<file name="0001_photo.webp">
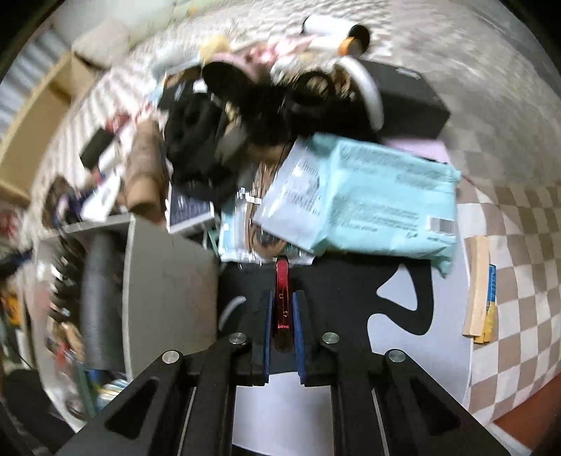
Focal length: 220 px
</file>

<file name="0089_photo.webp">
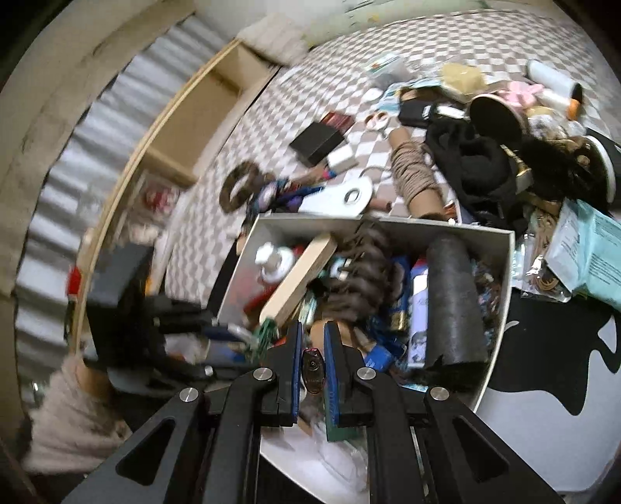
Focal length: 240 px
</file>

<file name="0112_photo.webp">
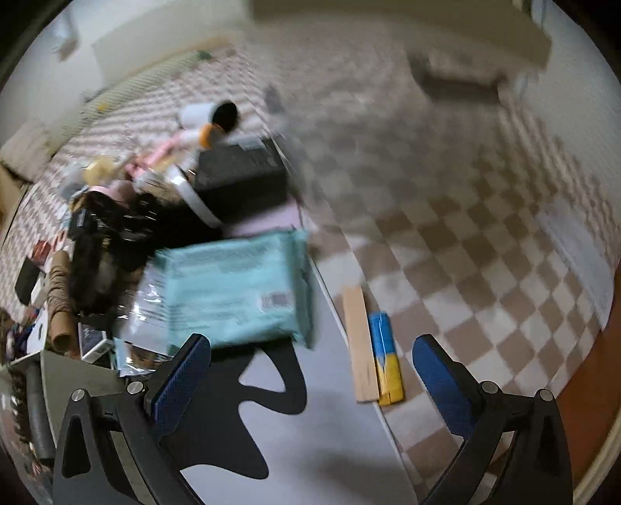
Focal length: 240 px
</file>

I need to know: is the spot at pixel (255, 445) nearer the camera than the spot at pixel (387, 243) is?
Yes

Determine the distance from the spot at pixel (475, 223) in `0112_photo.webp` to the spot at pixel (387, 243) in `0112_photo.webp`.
10.8 centimetres

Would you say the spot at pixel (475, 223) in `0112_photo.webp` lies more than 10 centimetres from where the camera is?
Yes

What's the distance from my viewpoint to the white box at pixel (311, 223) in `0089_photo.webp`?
25.1 centimetres

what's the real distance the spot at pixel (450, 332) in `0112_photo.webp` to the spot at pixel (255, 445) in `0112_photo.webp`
19.1 centimetres

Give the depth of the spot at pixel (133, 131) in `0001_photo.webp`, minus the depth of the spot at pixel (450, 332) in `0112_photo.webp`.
11.9 centimetres

